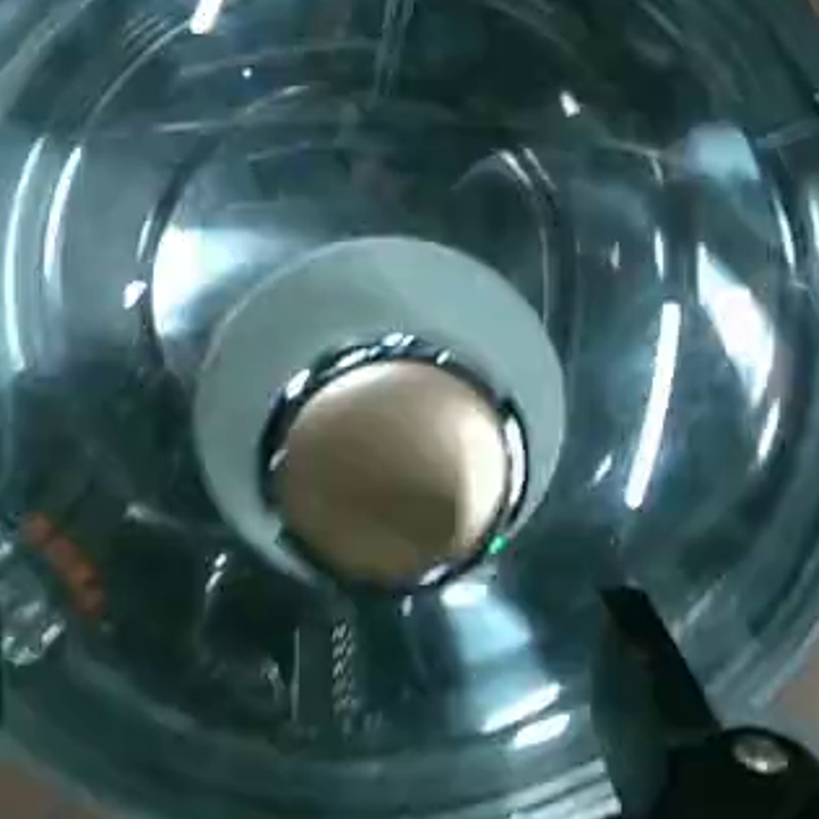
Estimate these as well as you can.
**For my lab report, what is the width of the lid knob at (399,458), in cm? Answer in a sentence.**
The span of the lid knob at (399,458) from edge to edge is 3.7 centimeters.

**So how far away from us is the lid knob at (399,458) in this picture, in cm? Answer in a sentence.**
In camera coordinates, the lid knob at (399,458) has a depth of 16.1 centimeters.

